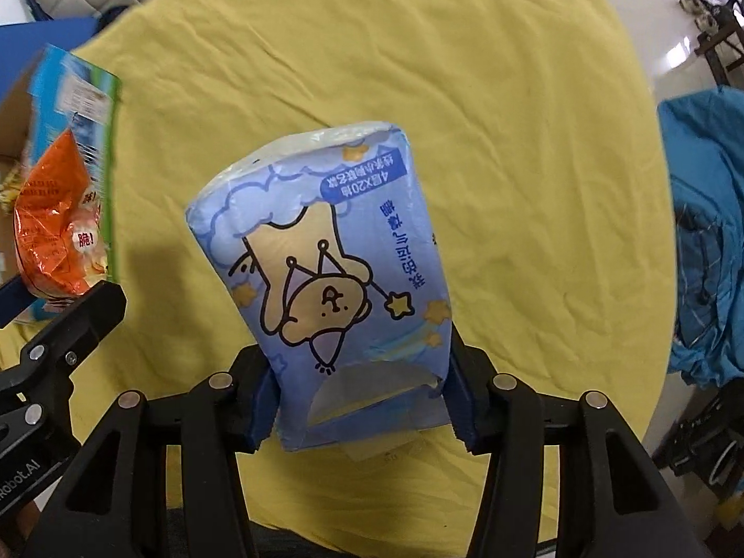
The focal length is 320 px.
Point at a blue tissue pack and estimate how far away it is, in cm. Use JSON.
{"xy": [333, 279], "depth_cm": 7.8}
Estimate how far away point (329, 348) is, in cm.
8.0
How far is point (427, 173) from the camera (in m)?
0.196
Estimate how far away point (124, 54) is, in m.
0.240
